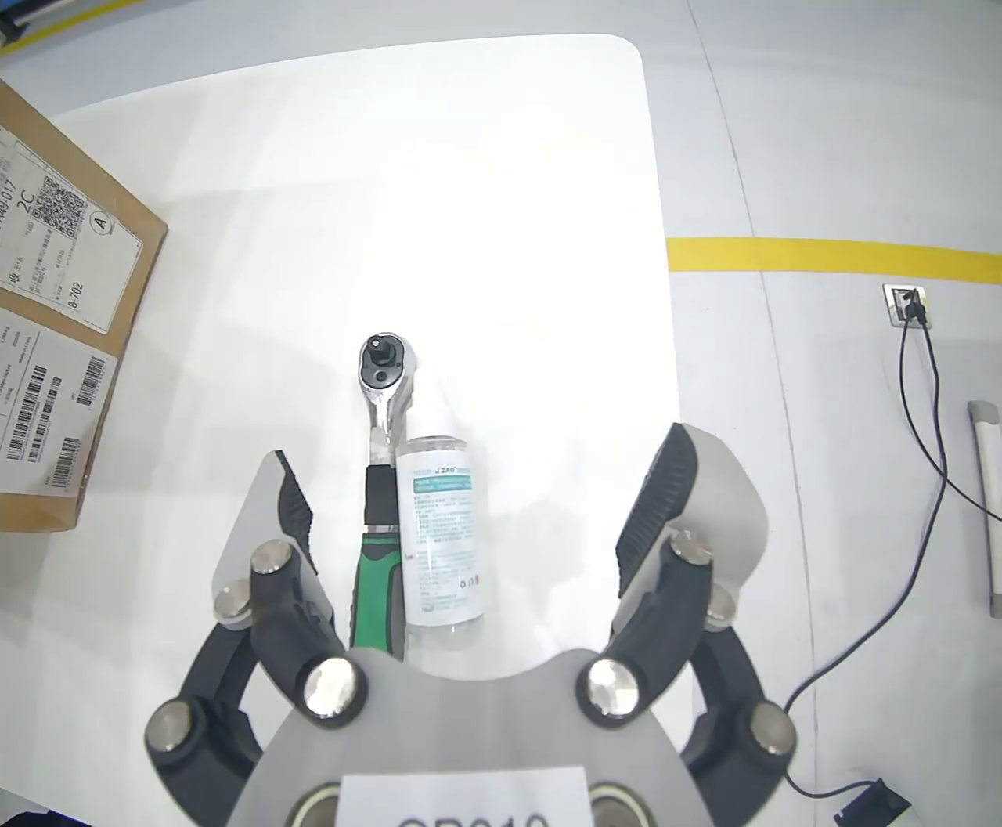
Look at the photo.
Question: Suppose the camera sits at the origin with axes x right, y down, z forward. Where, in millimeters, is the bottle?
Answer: (-25, 64, 186)

